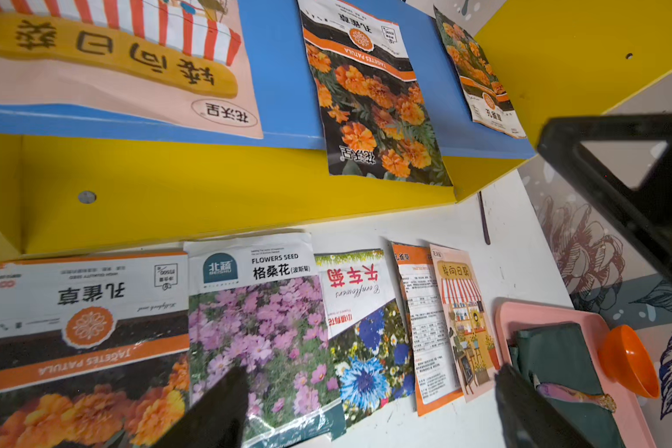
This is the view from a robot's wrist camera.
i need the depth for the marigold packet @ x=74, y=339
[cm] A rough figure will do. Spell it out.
Eighteen centimetres

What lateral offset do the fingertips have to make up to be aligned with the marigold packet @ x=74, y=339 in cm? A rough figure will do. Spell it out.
Left: nineteen centimetres

